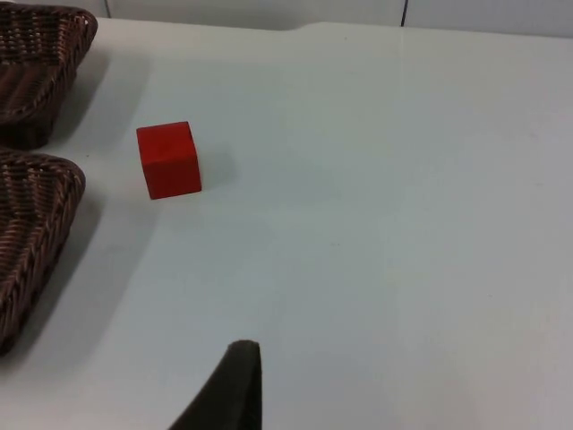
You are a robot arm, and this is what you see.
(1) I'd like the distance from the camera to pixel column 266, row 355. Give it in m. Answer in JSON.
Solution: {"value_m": 0.415}
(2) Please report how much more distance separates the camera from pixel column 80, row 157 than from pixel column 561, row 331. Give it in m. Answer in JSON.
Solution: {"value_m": 0.122}
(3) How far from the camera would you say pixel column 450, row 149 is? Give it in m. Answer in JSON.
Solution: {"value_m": 0.568}
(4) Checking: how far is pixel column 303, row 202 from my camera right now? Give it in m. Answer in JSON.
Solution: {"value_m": 0.517}
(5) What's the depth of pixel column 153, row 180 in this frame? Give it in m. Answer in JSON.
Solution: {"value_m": 0.499}
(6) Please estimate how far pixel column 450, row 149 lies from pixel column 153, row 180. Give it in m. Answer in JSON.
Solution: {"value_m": 0.302}
